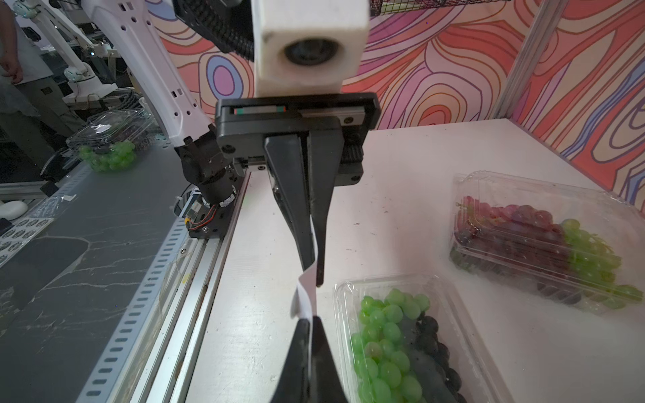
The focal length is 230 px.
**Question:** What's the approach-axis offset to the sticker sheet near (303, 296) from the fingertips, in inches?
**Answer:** 0.3 inches

